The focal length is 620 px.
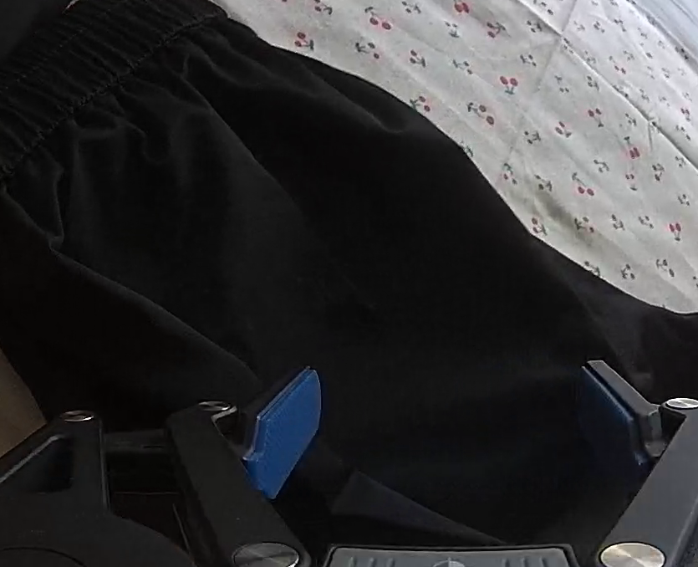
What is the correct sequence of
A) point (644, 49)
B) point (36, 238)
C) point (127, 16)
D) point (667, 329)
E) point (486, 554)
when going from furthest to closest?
point (644, 49)
point (667, 329)
point (127, 16)
point (36, 238)
point (486, 554)

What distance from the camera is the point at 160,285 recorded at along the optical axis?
0.171 metres

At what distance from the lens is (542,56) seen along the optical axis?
1.219 feet

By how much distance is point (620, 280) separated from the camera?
1.052ft

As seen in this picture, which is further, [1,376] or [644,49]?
[644,49]

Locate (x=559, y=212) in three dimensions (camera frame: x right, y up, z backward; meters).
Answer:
(0.111, 0.037, -0.317)

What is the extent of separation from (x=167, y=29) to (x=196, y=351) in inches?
4.58

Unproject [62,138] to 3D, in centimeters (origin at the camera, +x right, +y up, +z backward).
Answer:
(-8.4, 3.9, -16.3)

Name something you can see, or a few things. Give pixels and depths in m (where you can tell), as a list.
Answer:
- black fabric pants (216, 225)
- gathered elastic waistband (58, 83): 0.173 m

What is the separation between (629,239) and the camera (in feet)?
1.115

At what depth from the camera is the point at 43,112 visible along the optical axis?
16.4cm

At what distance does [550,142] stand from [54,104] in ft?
0.884

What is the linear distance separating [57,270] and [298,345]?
7.3 centimetres

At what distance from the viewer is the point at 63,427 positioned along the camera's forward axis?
9.5cm

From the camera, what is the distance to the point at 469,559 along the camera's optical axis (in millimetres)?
62

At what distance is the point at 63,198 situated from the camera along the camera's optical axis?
160 millimetres

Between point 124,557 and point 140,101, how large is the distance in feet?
0.508

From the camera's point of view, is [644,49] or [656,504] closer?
[656,504]
